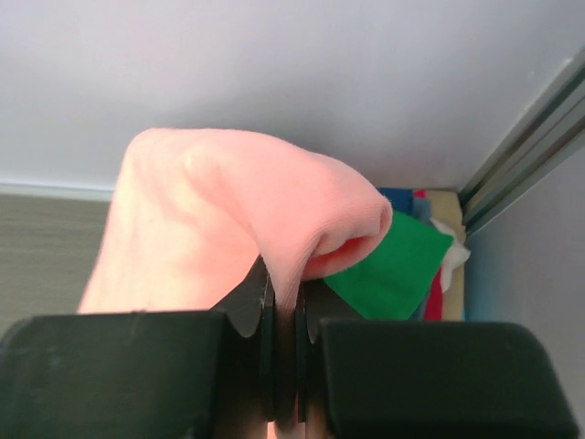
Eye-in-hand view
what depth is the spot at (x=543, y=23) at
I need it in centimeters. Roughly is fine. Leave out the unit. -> 20
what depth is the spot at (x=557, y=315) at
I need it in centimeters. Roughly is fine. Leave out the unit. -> 27
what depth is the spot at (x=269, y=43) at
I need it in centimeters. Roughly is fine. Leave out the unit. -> 23
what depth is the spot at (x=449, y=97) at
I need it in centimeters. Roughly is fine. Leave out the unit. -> 26
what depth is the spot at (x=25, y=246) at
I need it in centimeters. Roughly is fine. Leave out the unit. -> 46
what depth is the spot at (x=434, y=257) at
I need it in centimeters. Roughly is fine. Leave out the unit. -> 25
